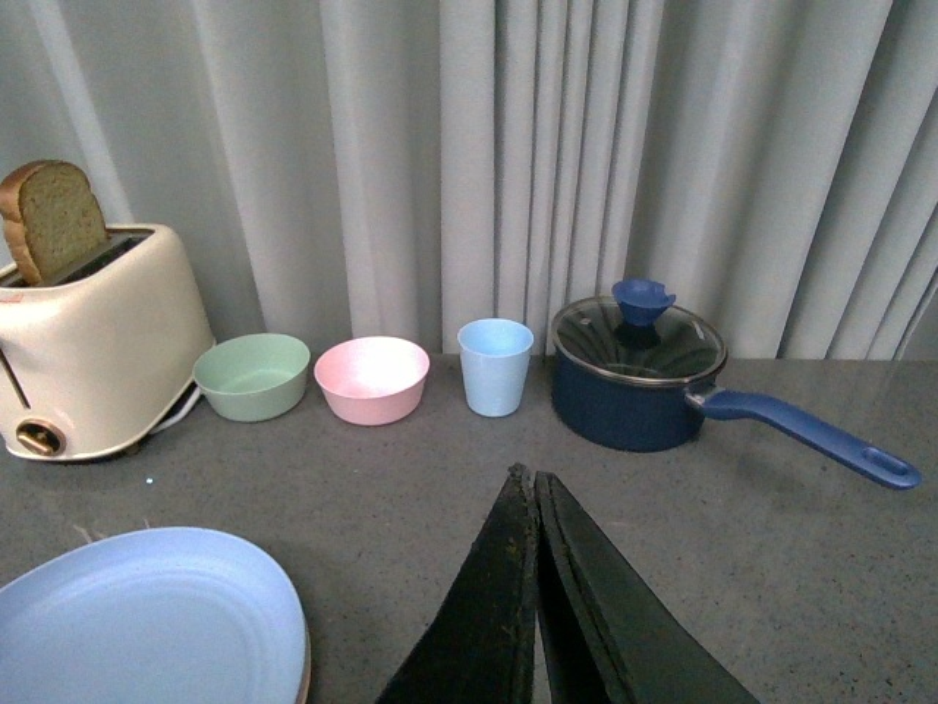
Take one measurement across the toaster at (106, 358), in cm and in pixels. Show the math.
Physical size ≈ 20.8 cm
Endpoints: (106, 244), (106, 455)
Size in pixels = 455 − 244 = 211 px
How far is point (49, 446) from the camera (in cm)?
49.9
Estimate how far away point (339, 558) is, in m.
0.449
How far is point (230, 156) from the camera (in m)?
0.576
